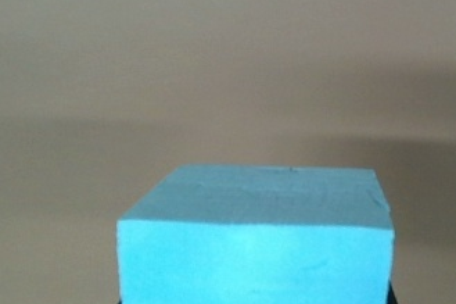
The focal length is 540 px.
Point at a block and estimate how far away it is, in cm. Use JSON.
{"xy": [254, 267], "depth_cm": 11.4}
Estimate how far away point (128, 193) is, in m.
0.343
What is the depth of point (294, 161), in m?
0.329
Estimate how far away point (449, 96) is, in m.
0.311
